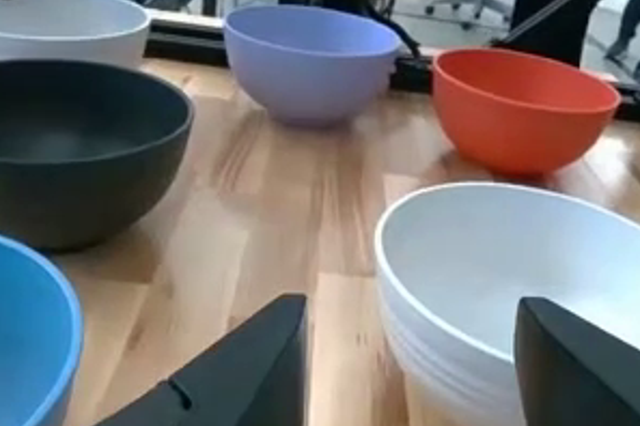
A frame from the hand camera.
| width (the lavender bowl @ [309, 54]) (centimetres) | 12.6 |
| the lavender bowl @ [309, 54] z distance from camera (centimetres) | 51.3 |
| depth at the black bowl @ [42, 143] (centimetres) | 41.9 |
